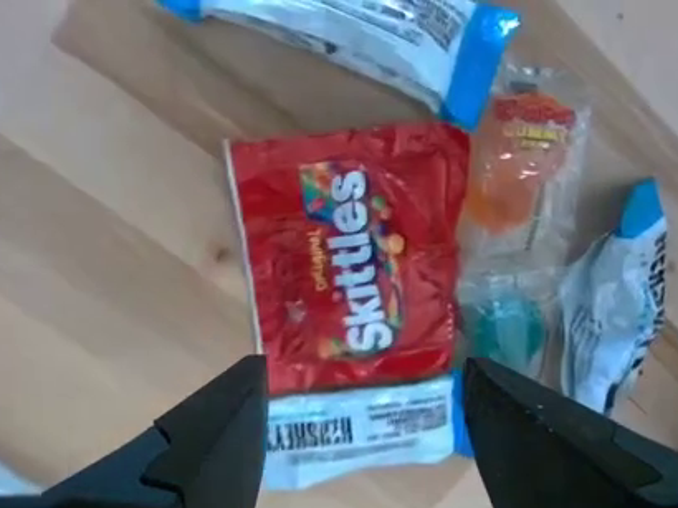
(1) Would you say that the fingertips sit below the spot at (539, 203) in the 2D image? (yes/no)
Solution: yes
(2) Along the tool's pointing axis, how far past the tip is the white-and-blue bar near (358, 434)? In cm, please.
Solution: about 6.1cm
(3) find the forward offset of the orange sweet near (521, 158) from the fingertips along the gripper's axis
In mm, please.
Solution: about 74mm
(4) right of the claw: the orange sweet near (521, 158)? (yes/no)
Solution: yes
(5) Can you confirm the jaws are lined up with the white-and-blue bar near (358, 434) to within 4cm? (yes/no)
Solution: no
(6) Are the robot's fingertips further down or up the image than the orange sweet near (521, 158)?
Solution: down
